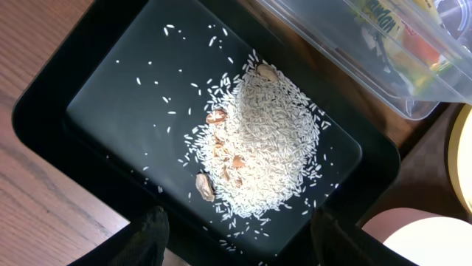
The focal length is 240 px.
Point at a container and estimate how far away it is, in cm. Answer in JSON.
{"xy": [395, 41], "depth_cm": 17.1}
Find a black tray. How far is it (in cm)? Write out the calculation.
Pixel: (94, 137)
Opposite edges: (74, 29), (304, 208)
Apparent size = sqrt((304 - 74)**2 + (208 - 29)**2) = 291 px
True size ~ 24.8 cm
Depth = focal length * true size / apparent size = 240 * 24.8 / 291 = 20.5 cm
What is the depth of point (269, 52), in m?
0.21
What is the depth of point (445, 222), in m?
0.20
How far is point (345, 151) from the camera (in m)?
0.23
